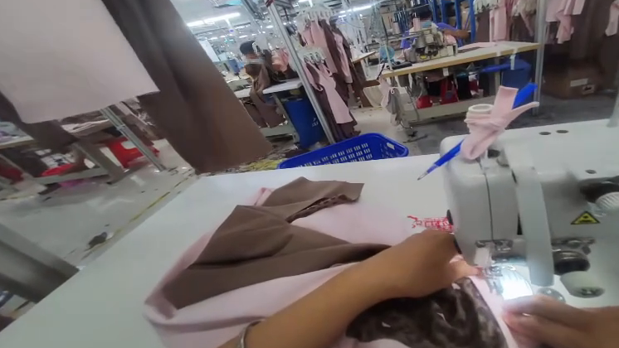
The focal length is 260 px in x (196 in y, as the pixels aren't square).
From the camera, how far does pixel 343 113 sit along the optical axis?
7.232ft

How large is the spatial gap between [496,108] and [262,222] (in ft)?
1.04

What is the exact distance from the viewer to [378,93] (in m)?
2.73

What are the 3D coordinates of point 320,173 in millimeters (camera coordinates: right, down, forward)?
(25, -4, 574)

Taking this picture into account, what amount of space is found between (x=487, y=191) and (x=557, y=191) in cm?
3.8

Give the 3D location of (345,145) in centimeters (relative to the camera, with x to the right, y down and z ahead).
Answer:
(23.1, -24.9, 168.6)

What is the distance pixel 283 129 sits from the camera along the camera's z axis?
107.17 inches

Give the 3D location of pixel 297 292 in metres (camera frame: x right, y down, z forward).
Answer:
(-0.006, 0.143, 0.286)

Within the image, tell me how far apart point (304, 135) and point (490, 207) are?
7.252ft

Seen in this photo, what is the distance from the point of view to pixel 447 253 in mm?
262

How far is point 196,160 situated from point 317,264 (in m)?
0.33

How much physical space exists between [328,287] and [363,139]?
4.977 feet

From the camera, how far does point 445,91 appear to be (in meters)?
1.76

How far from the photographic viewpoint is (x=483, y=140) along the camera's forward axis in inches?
5.49

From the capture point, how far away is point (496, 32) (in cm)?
158.8

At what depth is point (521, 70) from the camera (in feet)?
4.80

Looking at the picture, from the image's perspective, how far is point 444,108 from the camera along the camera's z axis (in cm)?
205.5
